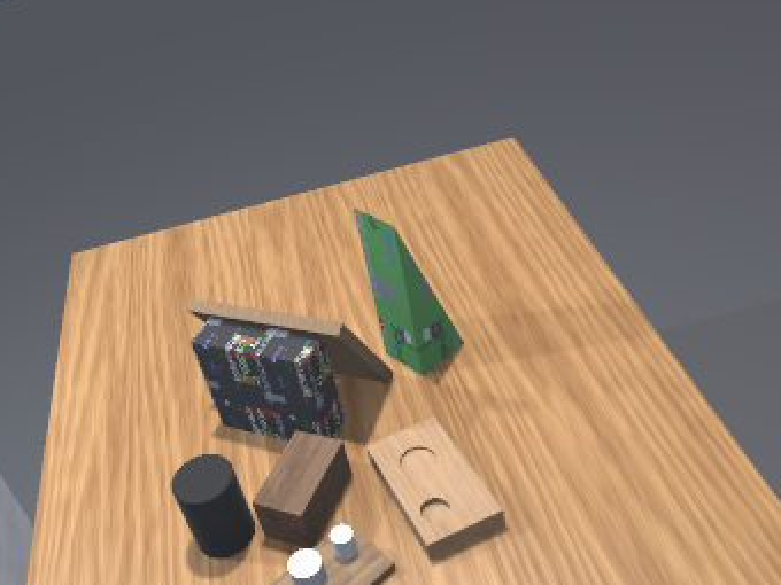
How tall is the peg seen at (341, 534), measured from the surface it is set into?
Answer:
2.0 centimetres
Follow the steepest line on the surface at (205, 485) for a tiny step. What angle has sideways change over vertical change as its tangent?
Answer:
89°
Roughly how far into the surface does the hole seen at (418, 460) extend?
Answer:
0.3 centimetres
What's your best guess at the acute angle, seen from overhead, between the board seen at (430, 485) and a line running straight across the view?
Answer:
65°
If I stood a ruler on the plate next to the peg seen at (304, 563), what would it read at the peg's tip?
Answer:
2.0 centimetres
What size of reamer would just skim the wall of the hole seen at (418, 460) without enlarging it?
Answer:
3.1 centimetres
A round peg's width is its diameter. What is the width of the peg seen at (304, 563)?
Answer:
2.6 centimetres
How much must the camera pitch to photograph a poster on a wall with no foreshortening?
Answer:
38°
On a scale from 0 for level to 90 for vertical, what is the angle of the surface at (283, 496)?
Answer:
1°
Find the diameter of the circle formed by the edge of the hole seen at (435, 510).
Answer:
2.4 centimetres
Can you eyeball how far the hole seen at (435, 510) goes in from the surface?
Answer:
0.7 centimetres
